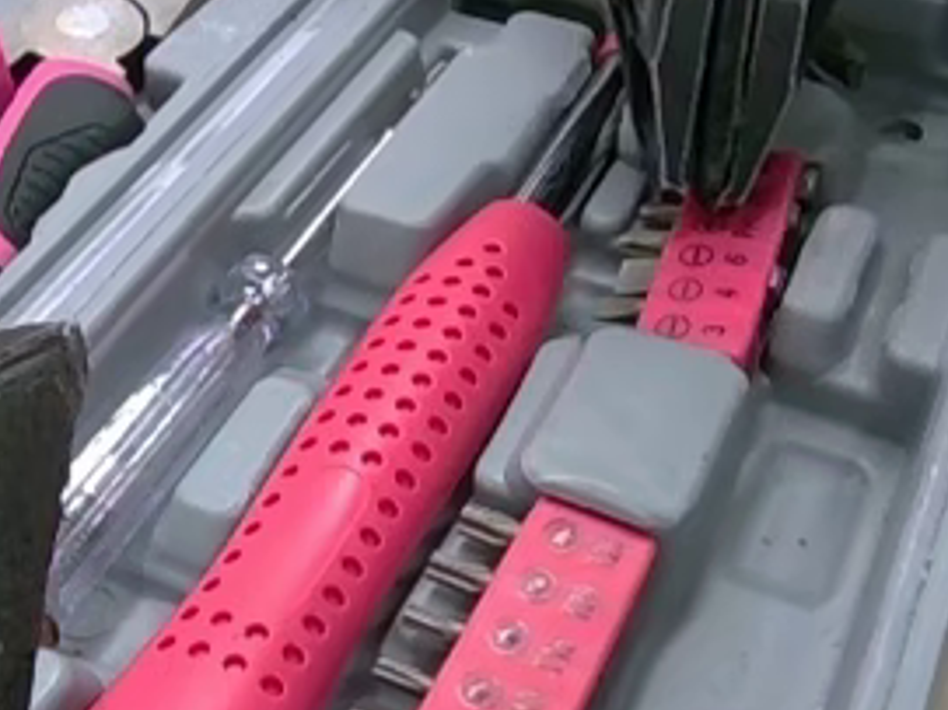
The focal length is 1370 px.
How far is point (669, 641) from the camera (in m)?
0.156
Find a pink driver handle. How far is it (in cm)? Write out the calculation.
Location: (337, 491)
Opposite edges: (281, 457), (417, 556)
Apparent span = sqrt((417 - 281)^2 + (556 - 457)^2) = 168 px
True span: about 2.0 cm
Depth = focal length * true span / apparent span = 1370 * 2.0 / 168 = 16.3 cm
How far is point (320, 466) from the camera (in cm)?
15.9
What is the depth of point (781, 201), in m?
0.199
